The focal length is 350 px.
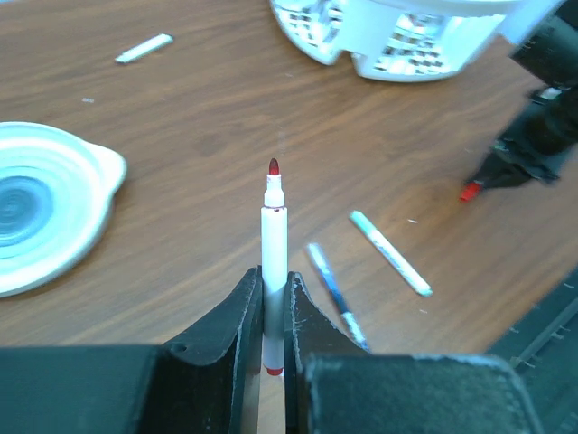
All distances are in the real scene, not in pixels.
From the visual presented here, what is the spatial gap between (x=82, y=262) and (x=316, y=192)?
0.262 metres

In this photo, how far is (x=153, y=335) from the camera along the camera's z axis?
329 mm

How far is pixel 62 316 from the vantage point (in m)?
0.321

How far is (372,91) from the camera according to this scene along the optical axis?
522 mm

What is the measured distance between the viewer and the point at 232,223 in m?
0.392

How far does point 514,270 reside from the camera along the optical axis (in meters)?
0.434

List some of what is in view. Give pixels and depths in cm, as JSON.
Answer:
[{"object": "white pen", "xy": [274, 235], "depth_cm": 12.0}]

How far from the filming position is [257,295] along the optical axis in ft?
0.386

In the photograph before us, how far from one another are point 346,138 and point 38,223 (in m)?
0.366

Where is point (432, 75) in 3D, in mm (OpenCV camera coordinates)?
(209, -220, 533)

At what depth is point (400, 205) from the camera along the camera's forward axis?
0.444m

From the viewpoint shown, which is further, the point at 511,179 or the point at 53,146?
the point at 511,179

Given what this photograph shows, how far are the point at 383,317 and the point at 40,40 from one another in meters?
0.550

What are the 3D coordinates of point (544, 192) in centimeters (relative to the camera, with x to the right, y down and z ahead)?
(35.9, -4.0, 50.1)

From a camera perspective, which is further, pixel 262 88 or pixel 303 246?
pixel 262 88

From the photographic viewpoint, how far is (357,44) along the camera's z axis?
46.9cm

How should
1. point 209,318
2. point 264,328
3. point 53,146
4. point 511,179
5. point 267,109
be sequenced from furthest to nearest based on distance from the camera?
1. point 267,109
2. point 511,179
3. point 53,146
4. point 264,328
5. point 209,318

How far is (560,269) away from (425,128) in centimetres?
25.6
